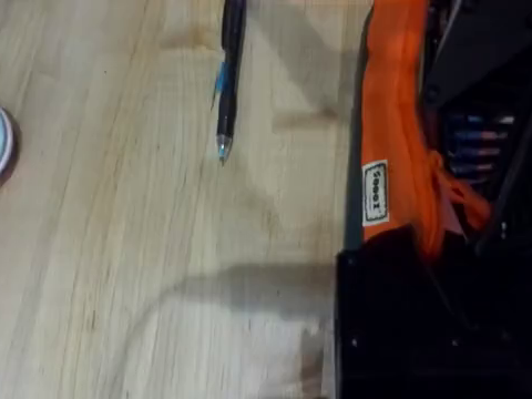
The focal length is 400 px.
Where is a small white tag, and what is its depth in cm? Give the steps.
Location: (376, 190)
Opposite edges: (375, 162), (375, 224)
Span in the image = 224 − 162 = 62 px
Actual span ≈ 3.2 cm
Distance = focal length × actual span / span in the image = 400 × 3.2 / 62 = 20.6 cm
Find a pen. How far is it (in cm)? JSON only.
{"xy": [227, 75], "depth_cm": 29.3}
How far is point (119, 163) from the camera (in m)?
0.281
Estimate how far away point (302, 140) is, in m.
0.287
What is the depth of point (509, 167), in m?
0.172
